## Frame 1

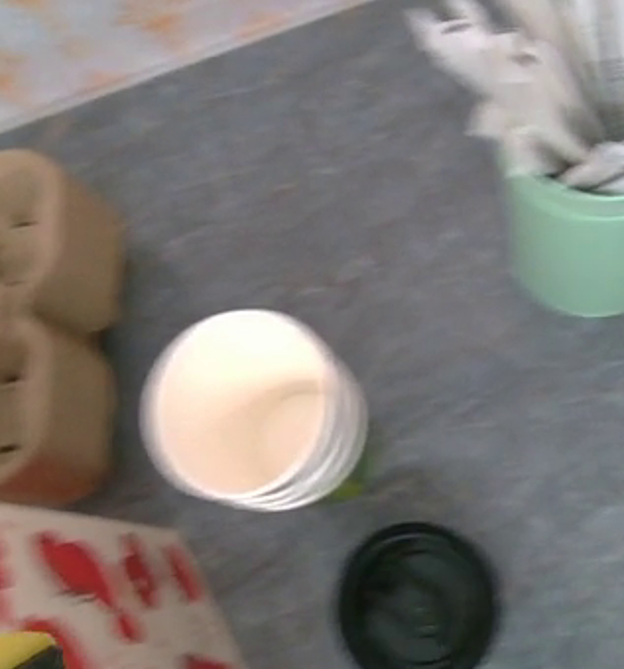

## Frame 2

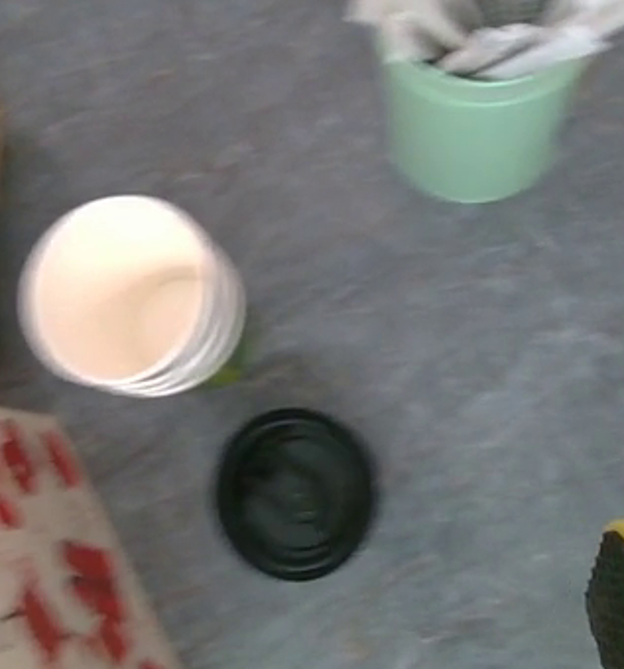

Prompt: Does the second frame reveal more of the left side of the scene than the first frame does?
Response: no

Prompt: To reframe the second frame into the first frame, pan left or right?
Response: left

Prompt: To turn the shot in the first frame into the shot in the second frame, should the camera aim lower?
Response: yes

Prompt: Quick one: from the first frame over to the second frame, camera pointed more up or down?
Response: down

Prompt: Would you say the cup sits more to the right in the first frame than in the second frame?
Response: yes

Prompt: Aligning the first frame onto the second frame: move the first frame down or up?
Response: up

